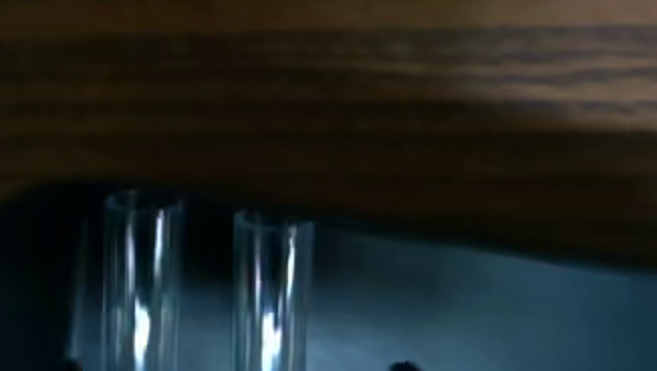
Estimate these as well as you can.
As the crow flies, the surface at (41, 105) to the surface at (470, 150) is 9.4 centimetres.
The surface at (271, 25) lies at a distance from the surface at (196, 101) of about 2.3 centimetres.
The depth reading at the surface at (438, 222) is 15.0 centimetres.
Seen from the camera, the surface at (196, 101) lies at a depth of 13.8 centimetres.
